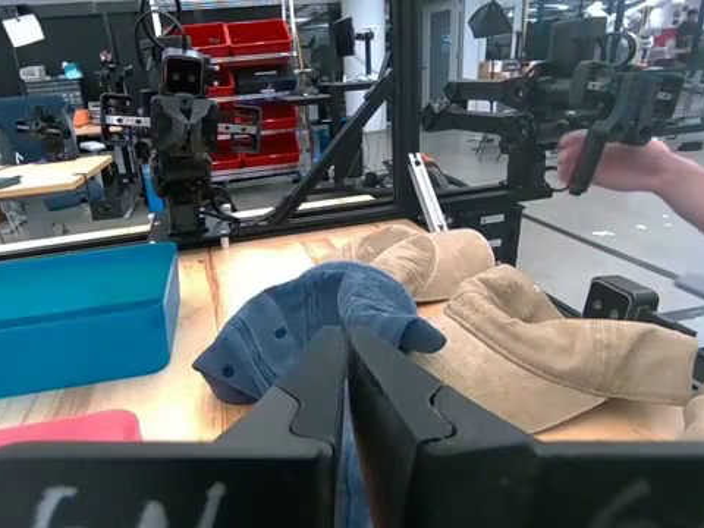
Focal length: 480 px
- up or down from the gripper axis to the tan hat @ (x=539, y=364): down
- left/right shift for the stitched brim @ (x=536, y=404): 0.152 m right
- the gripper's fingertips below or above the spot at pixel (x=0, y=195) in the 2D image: below
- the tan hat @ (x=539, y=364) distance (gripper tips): 0.280 m
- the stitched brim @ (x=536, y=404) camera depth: 0.328 m
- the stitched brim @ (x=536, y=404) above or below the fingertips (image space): below
